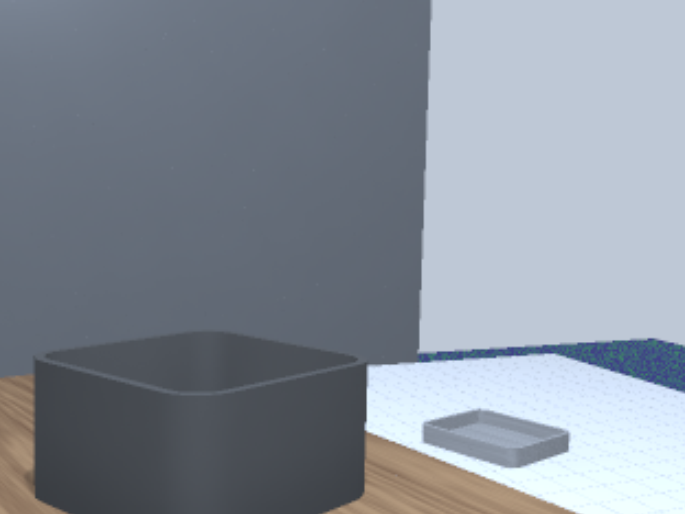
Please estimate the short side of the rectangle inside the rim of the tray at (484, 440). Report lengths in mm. 51 millimeters
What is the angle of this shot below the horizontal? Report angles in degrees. 5 degrees
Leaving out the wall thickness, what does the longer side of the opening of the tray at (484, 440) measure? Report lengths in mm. 63 millimeters
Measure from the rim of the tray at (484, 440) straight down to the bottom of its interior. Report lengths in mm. 8 millimeters
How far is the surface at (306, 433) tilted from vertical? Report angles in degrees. 0 degrees
